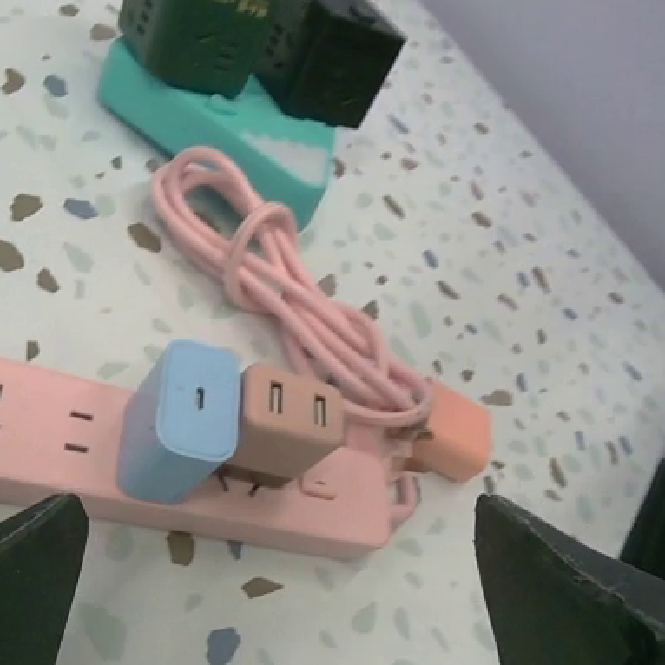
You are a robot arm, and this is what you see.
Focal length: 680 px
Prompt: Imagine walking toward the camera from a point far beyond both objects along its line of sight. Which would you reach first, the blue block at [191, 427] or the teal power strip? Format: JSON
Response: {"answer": "the teal power strip"}

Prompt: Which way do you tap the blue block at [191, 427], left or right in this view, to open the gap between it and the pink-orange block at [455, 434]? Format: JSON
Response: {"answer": "left"}

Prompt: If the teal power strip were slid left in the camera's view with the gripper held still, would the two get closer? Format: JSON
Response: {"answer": "no"}

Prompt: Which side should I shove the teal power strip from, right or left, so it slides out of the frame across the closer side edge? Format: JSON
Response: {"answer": "right"}

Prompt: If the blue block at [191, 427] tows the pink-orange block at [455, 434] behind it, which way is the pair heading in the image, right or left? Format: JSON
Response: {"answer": "left"}

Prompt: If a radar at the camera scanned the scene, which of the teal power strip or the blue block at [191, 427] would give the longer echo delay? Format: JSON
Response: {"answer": "the teal power strip"}

